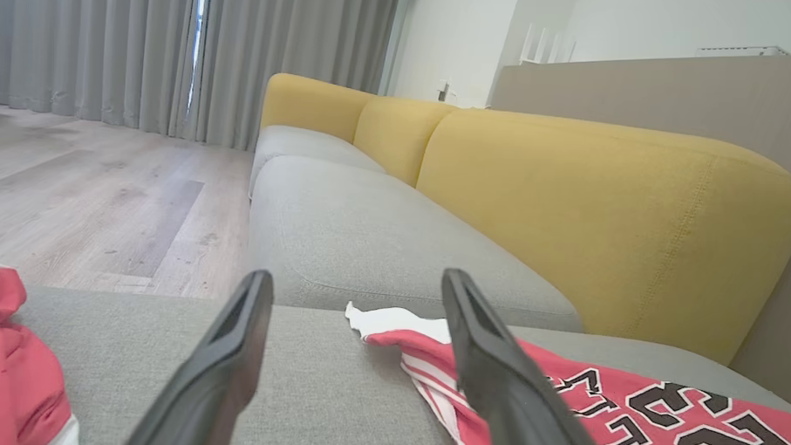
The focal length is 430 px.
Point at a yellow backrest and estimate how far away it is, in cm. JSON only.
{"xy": [646, 215], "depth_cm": 72.9}
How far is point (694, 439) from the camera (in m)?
0.309
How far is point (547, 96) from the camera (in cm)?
152.7
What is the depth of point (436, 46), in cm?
252.2
